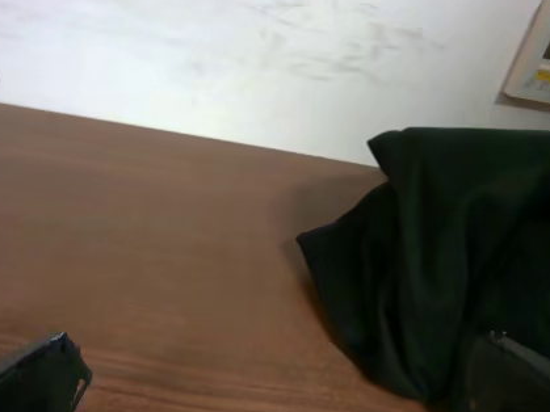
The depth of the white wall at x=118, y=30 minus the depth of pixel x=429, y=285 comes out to twenty-six centimetres.
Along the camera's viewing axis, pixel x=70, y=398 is nine centimetres out.
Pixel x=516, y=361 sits eight centimetres from the camera.
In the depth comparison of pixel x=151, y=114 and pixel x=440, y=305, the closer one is pixel x=440, y=305.
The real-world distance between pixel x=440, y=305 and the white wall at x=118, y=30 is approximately fifty centimetres.
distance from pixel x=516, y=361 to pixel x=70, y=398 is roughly nine centimetres
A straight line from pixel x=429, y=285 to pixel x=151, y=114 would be forty-six centimetres long.
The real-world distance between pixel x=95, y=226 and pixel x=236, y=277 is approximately fourteen centimetres.
